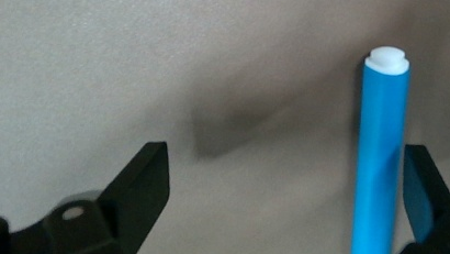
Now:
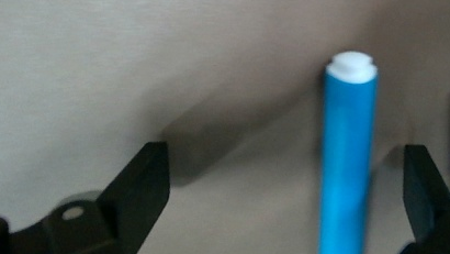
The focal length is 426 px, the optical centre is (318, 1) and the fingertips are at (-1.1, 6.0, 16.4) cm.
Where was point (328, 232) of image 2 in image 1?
[363, 212]
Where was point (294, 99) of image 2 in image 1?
[334, 89]
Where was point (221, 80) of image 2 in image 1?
[265, 72]
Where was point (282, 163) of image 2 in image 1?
[320, 148]
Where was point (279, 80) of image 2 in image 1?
[320, 72]
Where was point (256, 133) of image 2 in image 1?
[296, 120]
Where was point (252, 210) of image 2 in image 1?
[289, 192]
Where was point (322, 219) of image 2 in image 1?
[355, 202]
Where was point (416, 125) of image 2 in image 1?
[445, 115]
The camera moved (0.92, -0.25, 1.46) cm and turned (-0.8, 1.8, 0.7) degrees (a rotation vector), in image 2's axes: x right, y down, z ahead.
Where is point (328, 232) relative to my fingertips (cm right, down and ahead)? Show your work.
Same point in image 1: (363, 212)
Lens distortion: small
Without the rotation = (363, 212) rotated by (0.8, -1.8, -0.7) degrees = (352, 204)
Disparity in y = 204 - 232 = -28 px
Pixels from centre = 204 - 1 = 203 px
Depth = (focal length * move down - pixels from centre * move ahead) / disparity = (426 * (-0.25) - 203 * 1.46) / (-28) = (-106.5 - 296.38) / (-28) = -402.88 / (-28) = 14.4 cm
Right of the camera = (x - centre x) * depth / focal length = (328 - 318) * 14.4 / 426 = 0.3 cm
Down from the camera = (y - centre y) * depth / focal length = (232 - 1) * 14.4 / 426 = 7.8 cm
Offset = (right, down, depth) - fingertips = (0.3, 7.8, 14.4) - (-1.1, 6.0, 16.4) = (1.4, 1.8, -2.0) cm
Between the fingers? maybe
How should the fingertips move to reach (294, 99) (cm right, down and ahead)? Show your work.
Same point in image 1: (334, 89)
Lens distortion: small
Without the rotation = (334, 89) rotated by (0.8, -1.8, -0.7) degrees = (322, 83)
Disparity in x = 322 - 294 = 28 px
Pixels from centre = 322 - 318 = 4 px
Depth = (focal length * move right - pixels from centre * move ahead) / disparity = (426 * 0.92 - 4 * 1.46) / 28 = (391.92 - 5.84) / 28 = 386.08 / 28 = 13.8 cm
Right of the camera = (x - centre x) * depth / focal length = (294 - 318) * 13.8 / 426 = -0.8 cm
Down from the camera = (y - centre y) * depth / focal length = (99 - 1) * 13.8 / 426 = 3.2 cm
Offset = (right, down, depth) - fingertips = (-0.8, 3.2, 13.8) - (-1.1, 6.0, 16.4) = (0.3, -2.8, -2.6) cm
Between the fingers? no
